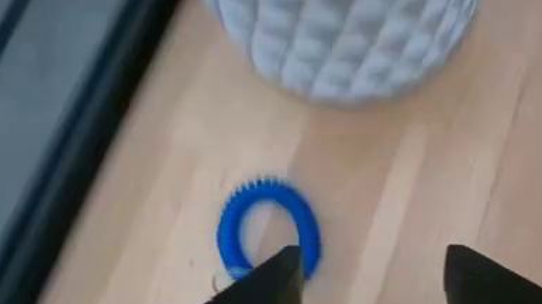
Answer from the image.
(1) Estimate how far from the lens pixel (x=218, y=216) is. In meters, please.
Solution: 0.232 m, roughly.
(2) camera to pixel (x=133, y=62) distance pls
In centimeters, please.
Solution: About 26.8 cm from the camera.
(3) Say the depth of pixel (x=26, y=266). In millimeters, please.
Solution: Looks like 242 mm.
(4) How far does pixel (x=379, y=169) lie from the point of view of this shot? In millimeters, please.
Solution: It's 214 mm away.
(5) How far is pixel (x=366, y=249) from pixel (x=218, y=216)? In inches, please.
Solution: Around 3.0 in.
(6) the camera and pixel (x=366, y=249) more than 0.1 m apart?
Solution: Yes.
